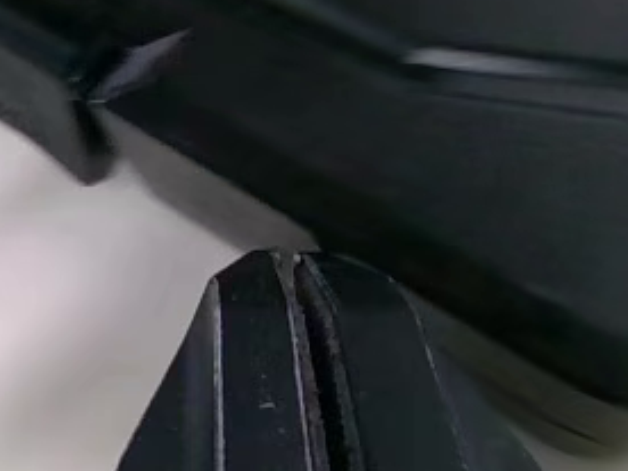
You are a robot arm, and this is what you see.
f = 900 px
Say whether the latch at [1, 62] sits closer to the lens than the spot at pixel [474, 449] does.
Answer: No.
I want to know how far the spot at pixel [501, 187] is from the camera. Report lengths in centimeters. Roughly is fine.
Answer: Approximately 9cm.
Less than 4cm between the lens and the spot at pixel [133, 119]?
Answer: No.
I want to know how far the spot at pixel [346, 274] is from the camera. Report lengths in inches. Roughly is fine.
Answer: Around 3in.
